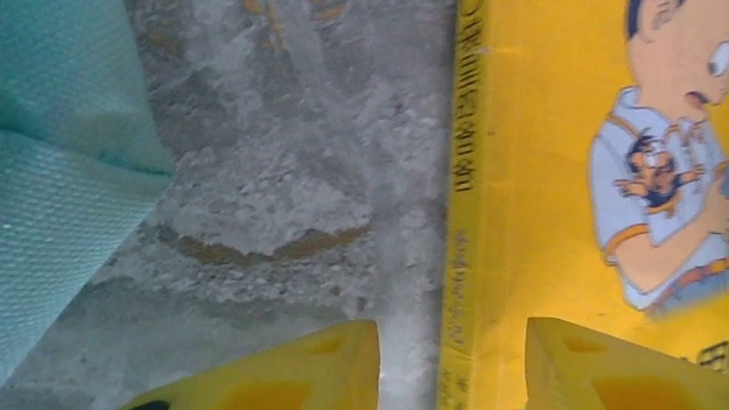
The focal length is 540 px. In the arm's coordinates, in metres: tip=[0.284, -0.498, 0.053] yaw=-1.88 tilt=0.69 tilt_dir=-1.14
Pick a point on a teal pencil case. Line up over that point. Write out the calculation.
Teal pencil case: pixel (55, 93)
Spot straight below the gripper: (376, 302)
Error right in the picture ≈ -0.055 m
Error up in the picture ≈ 0.042 m
Picture right, in the arm's axes = (cos(yaw), sin(yaw)) = (cos(-1.88), sin(-1.88)) = (-0.304, -0.953)
Picture up, in the arm's axes = (-sin(yaw), cos(yaw)) = (0.953, -0.304)
Move = error right · picture right + error up · picture up = -0.055 · (-0.304, -0.953) + 0.042 · (0.953, -0.304) = (0.057, 0.040) m
Goal = tip + move = (0.284, -0.498) + (0.057, 0.040) = (0.341, -0.458) m
Distance to move = √(0.057² + 0.040²) = 0.070 m
Lined up to begin with (within 0.02 m)? 0.070 ≥ 0.02, so no
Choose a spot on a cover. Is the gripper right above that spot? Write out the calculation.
Cover: pixel (641, 93)
Spot straight below the gripper: (376, 302)
Error right in the picture ≈ 0.061 m
Error up in the picture ≈ 0.047 m
Picture right, in the arm's axes = (cos(yaw), sin(yaw)) = (cos(-1.88), sin(-1.88)) = (-0.304, -0.953)
Picture up, in the arm's axes = (-sin(yaw), cos(yaw)) = (0.953, -0.304)
Move = error right · picture right + error up · picture up = 0.061 · (-0.304, -0.953) + 0.047 · (0.953, -0.304) = (0.026, -0.072) m
Goal = tip + move = (0.284, -0.498) + (0.026, -0.072) = (0.310, -0.570) m
Distance to move = √(0.026² + (-0.072)²) = 0.077 m
Lined up (within 0.02 m)? 0.077 ≥ 0.02, so no
